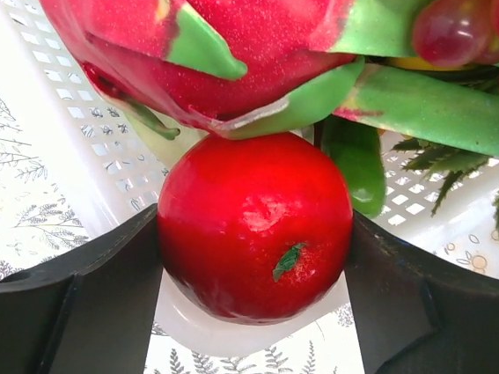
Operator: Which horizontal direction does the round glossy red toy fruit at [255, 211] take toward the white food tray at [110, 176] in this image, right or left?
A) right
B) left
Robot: B
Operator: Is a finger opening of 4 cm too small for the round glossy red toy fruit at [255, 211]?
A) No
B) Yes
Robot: B
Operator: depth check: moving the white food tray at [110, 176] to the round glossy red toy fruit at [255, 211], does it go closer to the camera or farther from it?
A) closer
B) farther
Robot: A
